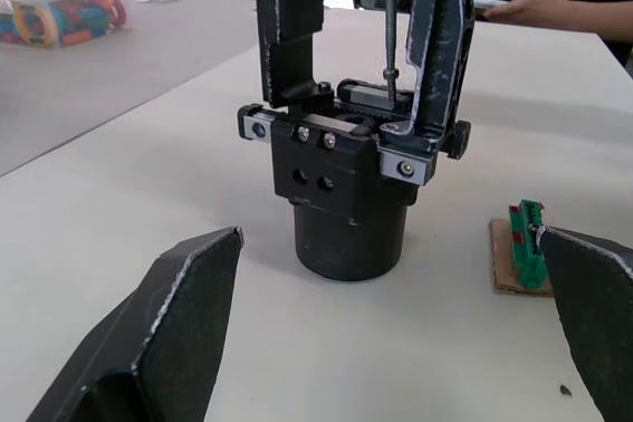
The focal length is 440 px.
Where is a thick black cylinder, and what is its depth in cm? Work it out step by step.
Location: (338, 249)
Edges: (296, 242), (402, 242)
Span in pixels = 402 - 296 = 106 px
Real span ≈ 4.5 cm
Distance = focal length × real span / span in pixels = 440 × 4.5 / 106 = 18.7 cm
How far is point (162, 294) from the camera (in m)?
0.07
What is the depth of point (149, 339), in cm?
6.0
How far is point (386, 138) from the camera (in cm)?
14.6
